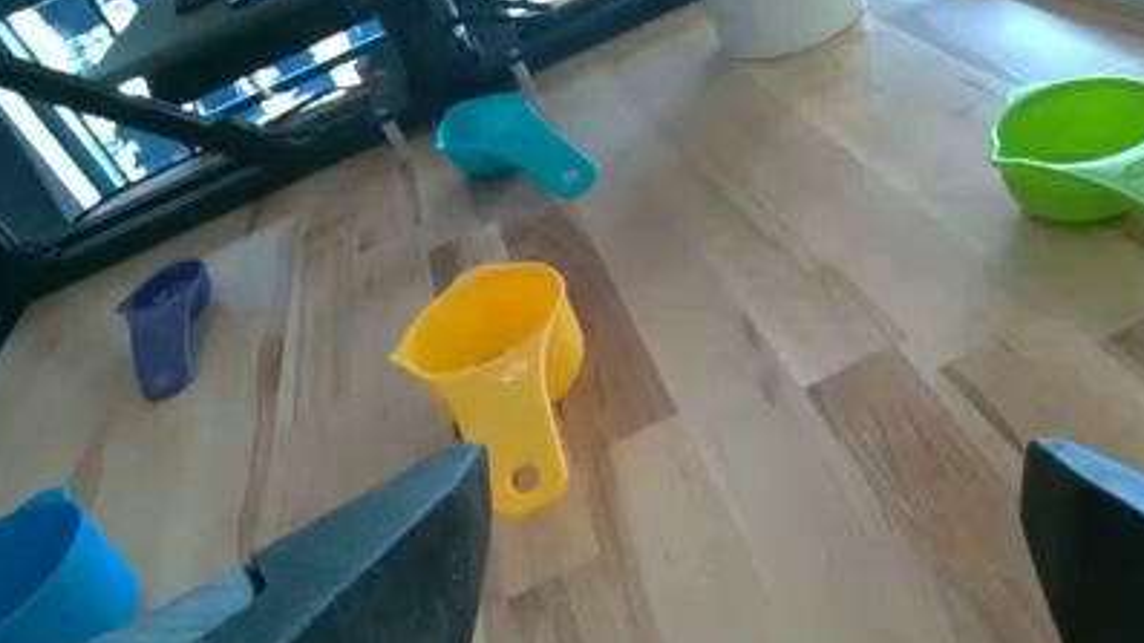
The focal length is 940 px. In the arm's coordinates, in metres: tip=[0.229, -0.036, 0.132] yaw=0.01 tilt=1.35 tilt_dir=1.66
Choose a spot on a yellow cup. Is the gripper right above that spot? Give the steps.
Yellow cup: at (508, 373)
Going straight down, the gripper lands: below the picture
Error right in the picture ~ -0.108 m
Error up in the picture ~ 0.186 m
Picture right, in the arm's axes = (cos(yaw), sin(yaw)) = (cos(0.01), sin(0.01)) = (1.000, 0.010)
Picture up, in the arm's axes = (-sin(yaw), cos(yaw)) = (-0.010, 1.000)
Move = error right * picture right + error up * picture up = -0.108 * (1.000, 0.010) + 0.186 * (-0.010, 1.000) = (-0.110, 0.185) m
Target = tip + move = (0.229, -0.036) + (-0.110, 0.185) = (0.119, 0.149) m
Distance to move = sqrt((-0.110)**2 + 0.185**2) = 0.215 m
Lined up (within 0.02 m)? 0.215 >= 0.02, so no
